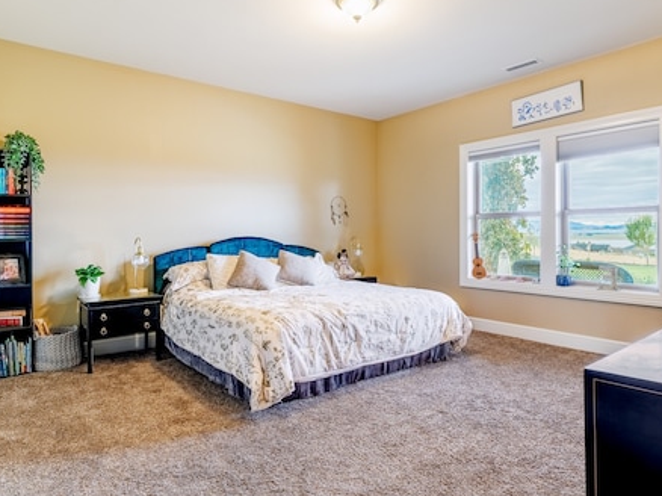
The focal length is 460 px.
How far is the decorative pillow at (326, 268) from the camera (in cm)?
500.6
